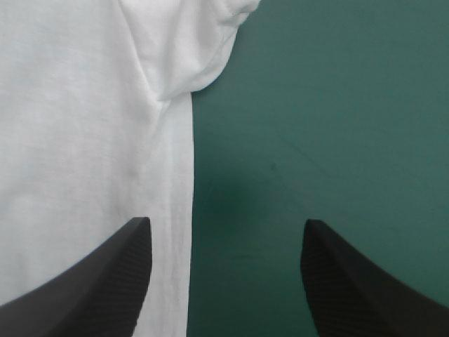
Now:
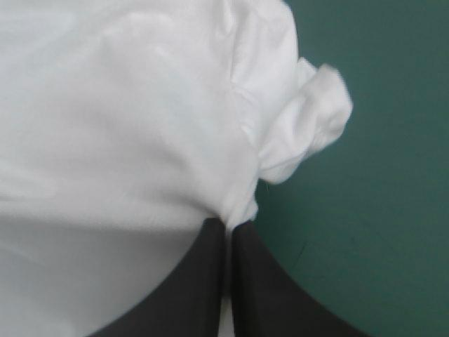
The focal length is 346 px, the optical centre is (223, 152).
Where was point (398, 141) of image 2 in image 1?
[323, 35]
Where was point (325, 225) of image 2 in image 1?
[239, 153]
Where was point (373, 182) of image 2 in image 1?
[295, 92]
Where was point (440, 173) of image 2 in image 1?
[373, 74]
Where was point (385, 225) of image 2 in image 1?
[312, 145]
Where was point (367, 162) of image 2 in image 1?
[287, 65]
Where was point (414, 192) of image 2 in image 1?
[344, 100]
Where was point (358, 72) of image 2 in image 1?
out of view
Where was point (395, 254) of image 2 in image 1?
[325, 180]
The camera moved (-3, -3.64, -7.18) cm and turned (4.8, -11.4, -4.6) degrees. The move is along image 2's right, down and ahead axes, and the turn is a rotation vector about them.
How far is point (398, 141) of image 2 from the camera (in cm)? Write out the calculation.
Match in image 1: (323, 35)
Lens distortion: small
With the camera's turn undone = (323, 35) rotated by (-4.8, 11.4, 4.6) degrees = (408, 70)
Parallax in y = 70 - 141 = -71 px
Pixels from centre = 70 - 152 = -82 px
Depth = (focal length × move down - pixels from centre × move ahead) / parallax = (346 × (-3.64) - (-82) × (-7.18)) / (-71) = (-1259.44 - 588.76) / (-71) = -1848.2 / (-71) = 26.0 cm
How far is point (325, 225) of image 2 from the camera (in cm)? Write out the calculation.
Match in image 1: (239, 153)
Lens distortion: small
With the camera's turn undone = (239, 153) rotated by (-4.8, 11.4, 4.6) degrees = (308, 187)
Parallax in y = 187 - 225 = -38 px
Pixels from centre = 187 - 152 = 35 px
Depth = (focal length × move down - pixels from centre × move ahead) / parallax = (346 × (-3.64) - 35 × (-7.18)) / (-38) = (-1259.44 - (-251.3)) / (-38) = -1008.14 / (-38) = 26.5 cm
